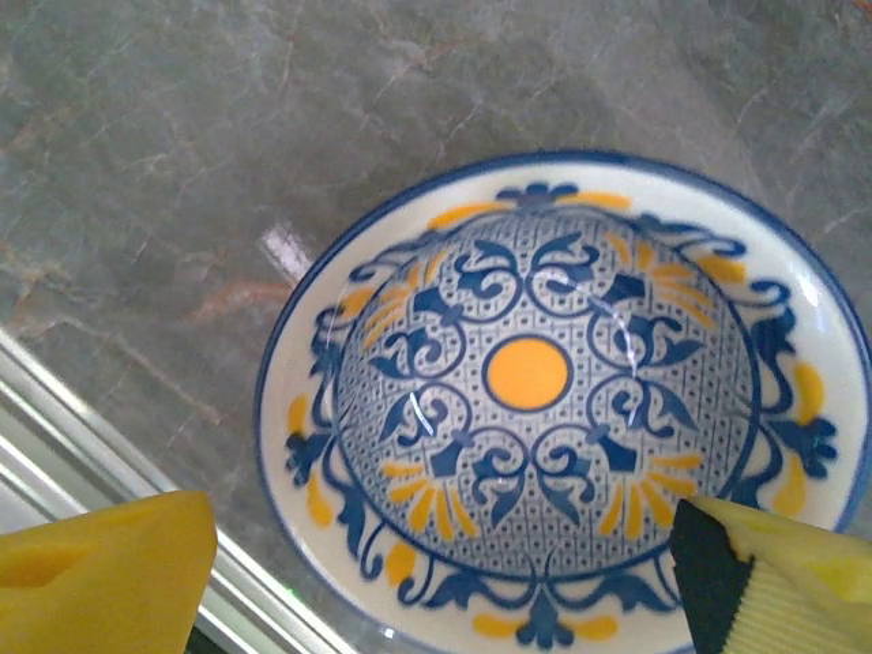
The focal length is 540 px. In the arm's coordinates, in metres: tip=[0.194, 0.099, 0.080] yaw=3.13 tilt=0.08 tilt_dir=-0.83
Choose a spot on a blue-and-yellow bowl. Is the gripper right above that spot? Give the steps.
Blue-and-yellow bowl: at (529, 375)
Where the gripper would land: (449, 370)
Gap right in the picture ≈ 0.023 m
Gap up in the picture ≈ -0.002 m
Picture right, in the arm's axes = (cos(yaw), sin(yaw)) = (cos(3.13), sin(3.13)) = (-1.000, 0.012)
Picture up, in the arm's axes = (-sin(yaw), cos(yaw)) = (-0.012, -1.000)
Move = gap right × picture right + gap up × picture up = 0.023 × (-1.000, 0.012) + (-0.002) × (-0.012, -1.000) = (-0.023, 0.002) m
Target = tip + move = (0.194, 0.099) + (-0.023, 0.002) = (0.171, 0.101) m
Length of the move = √((-0.023)² + 0.002²) = 0.023 m
Lined up (within 0.02 m)? 0.023 ≥ 0.02, so no
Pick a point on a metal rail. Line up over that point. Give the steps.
Metal rail: at (68, 409)
Where the gripper would land: (449, 370)
Gap right in the picture ≈ -0.133 m
Gap up in the picture ≈ -0.027 m
Picture right, in the arm's axes = (cos(yaw), sin(yaw)) = (cos(3.13), sin(3.13)) = (-1.000, 0.012)
Picture up, in the arm's axes = (-sin(yaw), cos(yaw)) = (-0.012, -1.000)
Move = gap right × picture right + gap up × picture up = -0.133 × (-1.000, 0.012) + (-0.027) × (-0.012, -1.000) = (0.133, 0.025) m
Target = tip + move = (0.194, 0.099) + (0.133, 0.025) = (0.327, 0.124) m
Length of the move = √(0.133² + 0.025²) = 0.135 m
Lined up before moving (within 0.02 m)? 0.135 ≥ 0.02, so no
